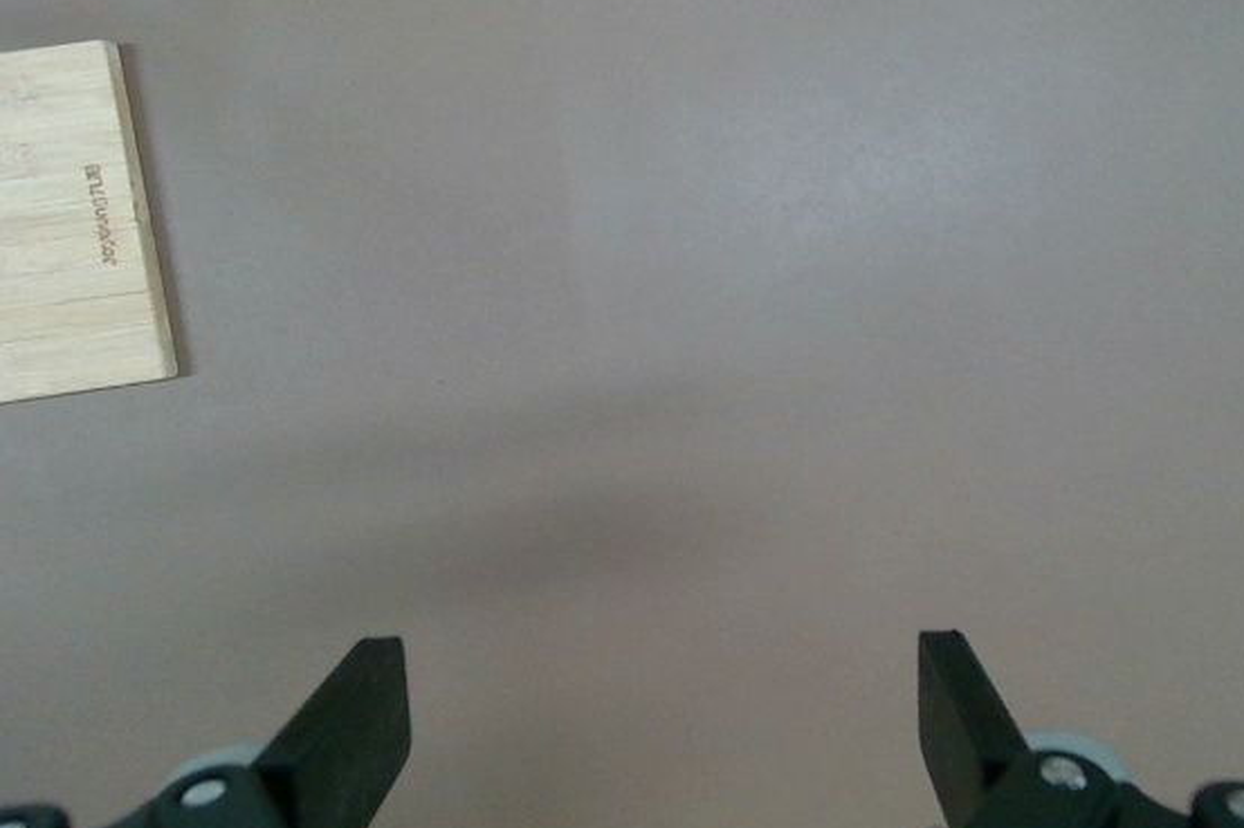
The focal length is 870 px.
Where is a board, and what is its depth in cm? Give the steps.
Pixel: (81, 290)
Opposite edges: (43, 50), (89, 388)
Size in pixels = √((89 - 43)² + (388 - 50)²) = 341 px
Physical size ≈ 23.4 cm
Depth = focal length × physical size / size in pixels = 870 × 23.4 / 341 = 59.7 cm
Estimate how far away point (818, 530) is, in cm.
63.0
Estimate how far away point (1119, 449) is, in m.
0.63
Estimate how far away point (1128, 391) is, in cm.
62.5
